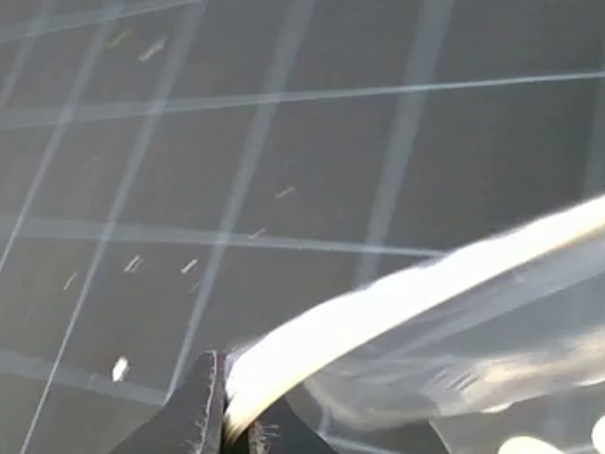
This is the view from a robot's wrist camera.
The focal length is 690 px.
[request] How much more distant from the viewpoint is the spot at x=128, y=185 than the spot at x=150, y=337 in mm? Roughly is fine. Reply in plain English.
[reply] Around 77 millimeters, I think.
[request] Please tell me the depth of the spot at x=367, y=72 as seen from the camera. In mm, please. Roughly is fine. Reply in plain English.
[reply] Around 448 millimeters.
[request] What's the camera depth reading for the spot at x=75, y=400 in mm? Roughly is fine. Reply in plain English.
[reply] That's 426 millimeters.
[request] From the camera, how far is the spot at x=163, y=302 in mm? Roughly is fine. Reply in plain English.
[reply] I'd say 433 millimeters.
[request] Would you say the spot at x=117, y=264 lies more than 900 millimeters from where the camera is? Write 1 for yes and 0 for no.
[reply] 0
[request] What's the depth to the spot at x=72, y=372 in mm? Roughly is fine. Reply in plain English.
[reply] Depth: 439 millimeters.
